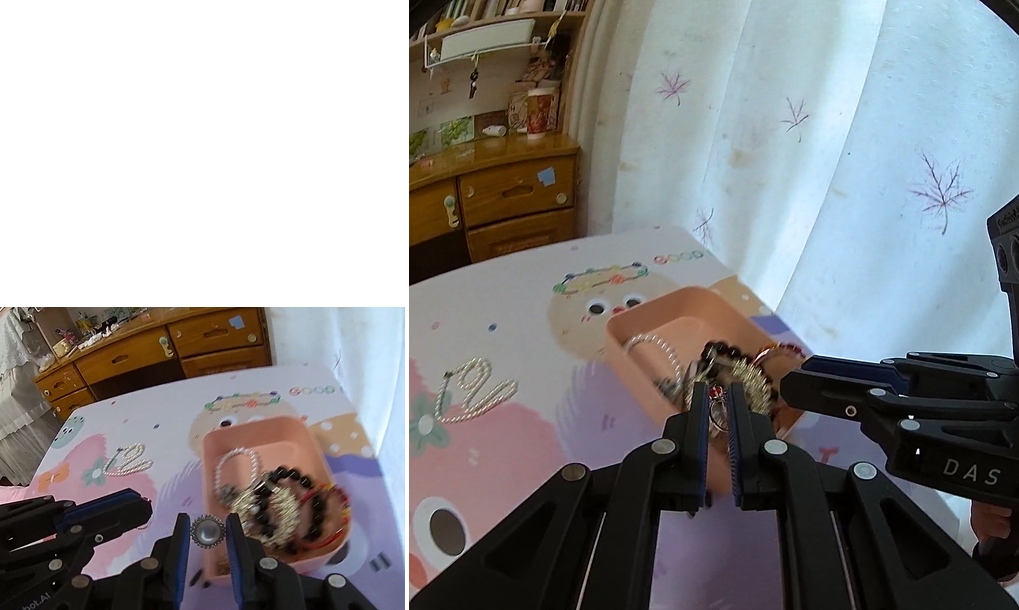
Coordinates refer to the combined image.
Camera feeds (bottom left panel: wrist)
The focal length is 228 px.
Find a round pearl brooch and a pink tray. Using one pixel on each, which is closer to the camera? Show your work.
Round pearl brooch: pixel (208, 531), depth ≈ 12.5 cm
Pink tray: pixel (303, 431), depth ≈ 25.3 cm
Comparison: 12.5 < 25.3
Closer to the camera: round pearl brooch
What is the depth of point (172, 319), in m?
0.706
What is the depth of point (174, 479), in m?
0.310
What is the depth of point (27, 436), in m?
1.144
